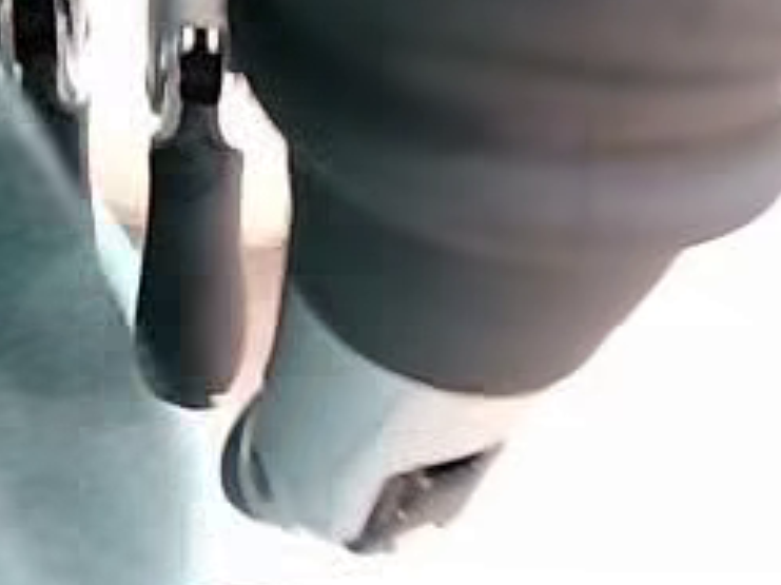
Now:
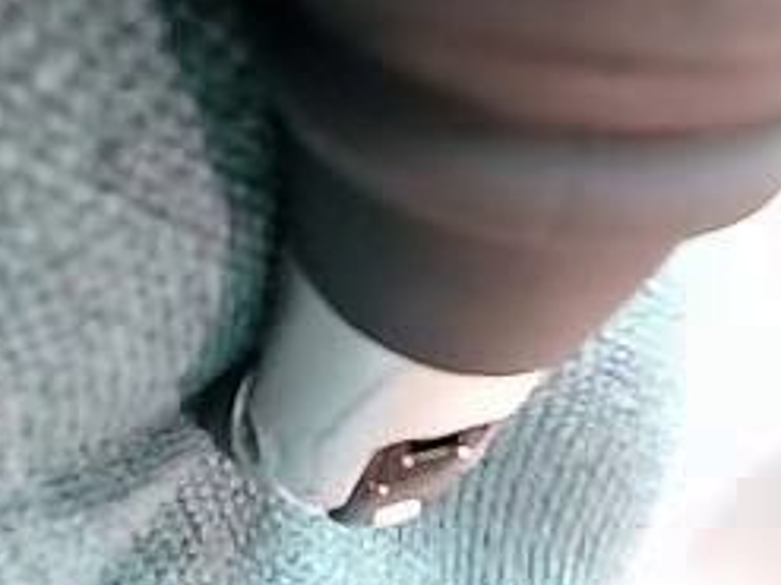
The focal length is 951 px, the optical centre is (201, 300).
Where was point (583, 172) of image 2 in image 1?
moved
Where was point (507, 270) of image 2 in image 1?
moved
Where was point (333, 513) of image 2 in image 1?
on the gripper
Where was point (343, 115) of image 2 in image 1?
on the gripper
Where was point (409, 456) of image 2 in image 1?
on the gripper
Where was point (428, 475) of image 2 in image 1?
on the gripper
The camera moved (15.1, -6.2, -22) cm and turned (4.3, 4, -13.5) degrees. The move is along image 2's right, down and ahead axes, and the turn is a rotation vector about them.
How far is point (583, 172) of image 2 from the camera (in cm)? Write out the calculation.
Match in image 1: it moved, so can't triangulate
Estimated depth ≈ 6.5 cm
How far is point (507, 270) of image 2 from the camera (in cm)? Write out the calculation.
Match in image 1: it moved, so can't triangulate
Estimated depth ≈ 7.1 cm
